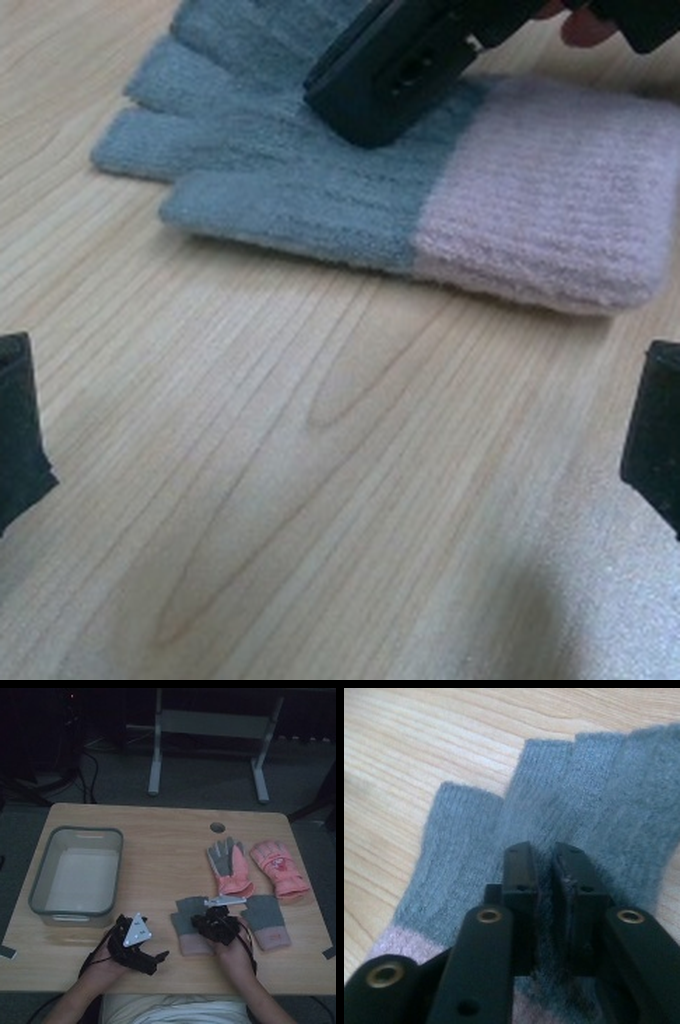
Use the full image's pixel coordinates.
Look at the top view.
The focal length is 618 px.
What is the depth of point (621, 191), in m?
0.14
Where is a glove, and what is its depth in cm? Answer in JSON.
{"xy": [451, 199], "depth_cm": 14.6}
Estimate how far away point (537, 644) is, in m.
0.10
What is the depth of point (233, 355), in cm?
14.2
